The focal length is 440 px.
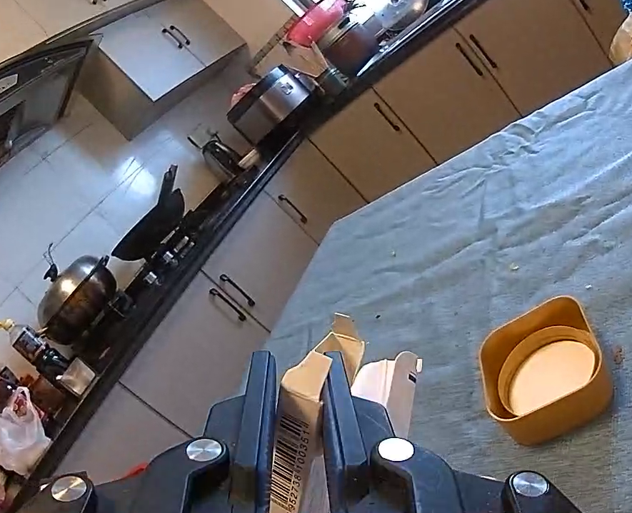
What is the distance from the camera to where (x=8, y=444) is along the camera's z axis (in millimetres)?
717

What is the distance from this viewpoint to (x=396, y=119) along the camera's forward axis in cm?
148.1

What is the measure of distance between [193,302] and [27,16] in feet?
4.086

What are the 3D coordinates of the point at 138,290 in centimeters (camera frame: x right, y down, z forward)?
(-58.9, 11.6, 137.3)

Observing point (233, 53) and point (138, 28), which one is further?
point (233, 53)

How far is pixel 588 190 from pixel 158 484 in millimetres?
340

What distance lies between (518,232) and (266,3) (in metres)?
2.005

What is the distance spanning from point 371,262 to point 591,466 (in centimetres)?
35.3

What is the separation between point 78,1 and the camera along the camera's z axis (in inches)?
52.83

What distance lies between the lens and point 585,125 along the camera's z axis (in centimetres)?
34.9

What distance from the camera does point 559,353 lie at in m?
0.207

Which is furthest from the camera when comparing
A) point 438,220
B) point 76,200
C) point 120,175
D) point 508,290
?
point 120,175

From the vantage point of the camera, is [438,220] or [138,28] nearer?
[438,220]

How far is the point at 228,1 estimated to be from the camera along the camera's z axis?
6.292 feet

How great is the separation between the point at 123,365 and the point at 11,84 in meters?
0.913

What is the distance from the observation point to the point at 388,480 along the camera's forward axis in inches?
2.79

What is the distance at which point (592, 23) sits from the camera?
3.151 feet

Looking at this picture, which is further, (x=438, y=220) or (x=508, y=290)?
(x=438, y=220)

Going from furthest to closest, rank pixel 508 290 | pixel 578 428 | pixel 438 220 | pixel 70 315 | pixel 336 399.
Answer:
1. pixel 70 315
2. pixel 438 220
3. pixel 508 290
4. pixel 578 428
5. pixel 336 399

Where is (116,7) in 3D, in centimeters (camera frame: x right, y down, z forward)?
(-81.3, -103.7, 146.3)

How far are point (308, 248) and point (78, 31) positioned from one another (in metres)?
1.219

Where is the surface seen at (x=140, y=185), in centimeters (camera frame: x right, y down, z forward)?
(-74.7, -30.1, 174.3)

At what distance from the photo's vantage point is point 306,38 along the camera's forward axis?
5.665 feet
